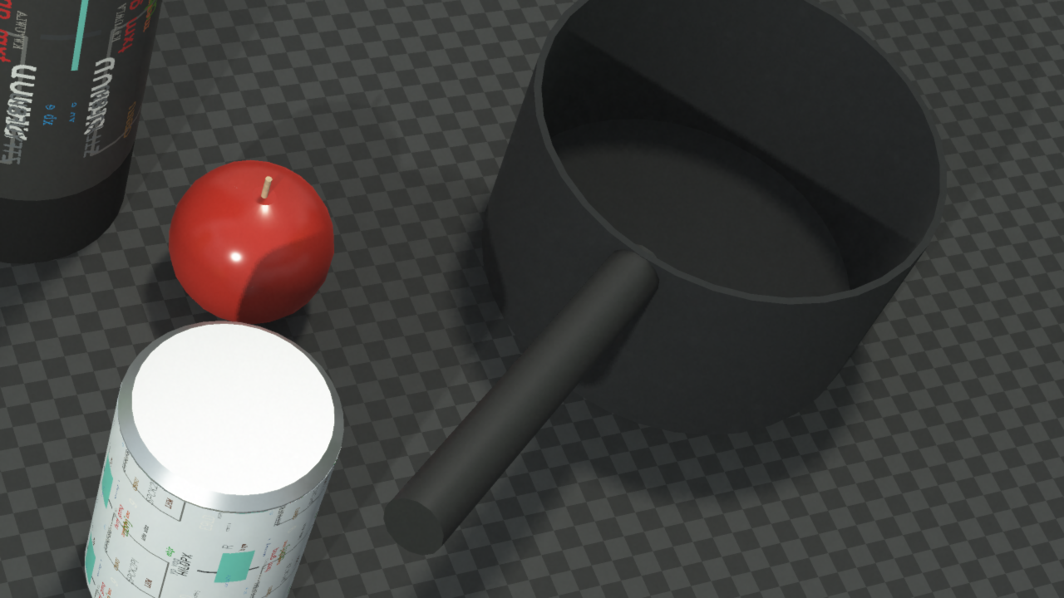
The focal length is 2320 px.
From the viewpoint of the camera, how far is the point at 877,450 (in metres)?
0.95

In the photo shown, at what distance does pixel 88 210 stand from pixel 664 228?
0.25 metres

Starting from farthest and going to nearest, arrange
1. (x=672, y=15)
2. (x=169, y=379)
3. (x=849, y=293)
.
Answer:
(x=672, y=15) → (x=849, y=293) → (x=169, y=379)

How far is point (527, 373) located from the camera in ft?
2.60

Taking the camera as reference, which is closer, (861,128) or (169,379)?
(169,379)

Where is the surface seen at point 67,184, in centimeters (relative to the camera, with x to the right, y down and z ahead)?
(-17.3, -4.3, 86.8)

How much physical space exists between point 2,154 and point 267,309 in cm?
11.4

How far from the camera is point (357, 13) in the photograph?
3.354ft

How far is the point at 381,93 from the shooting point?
99.8 cm

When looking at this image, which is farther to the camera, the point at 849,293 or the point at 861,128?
the point at 861,128

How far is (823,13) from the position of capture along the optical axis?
37.80 inches

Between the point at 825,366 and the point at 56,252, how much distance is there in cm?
30.6

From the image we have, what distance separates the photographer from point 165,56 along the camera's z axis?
0.98 meters

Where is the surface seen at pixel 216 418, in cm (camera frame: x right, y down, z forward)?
(-10.2, 3.8, 74.9)

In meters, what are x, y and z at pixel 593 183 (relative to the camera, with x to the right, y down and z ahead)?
(0.026, -0.049, 0.994)

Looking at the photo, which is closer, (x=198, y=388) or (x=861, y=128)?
(x=198, y=388)

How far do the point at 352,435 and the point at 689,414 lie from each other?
0.14 meters

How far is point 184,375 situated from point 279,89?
25.6 cm

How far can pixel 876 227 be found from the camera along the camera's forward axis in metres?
0.98

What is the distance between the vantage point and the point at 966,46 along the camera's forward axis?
111.2 centimetres

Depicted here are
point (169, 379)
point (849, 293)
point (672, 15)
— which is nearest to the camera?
point (169, 379)

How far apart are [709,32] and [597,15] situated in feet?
0.20

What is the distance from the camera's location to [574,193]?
866mm
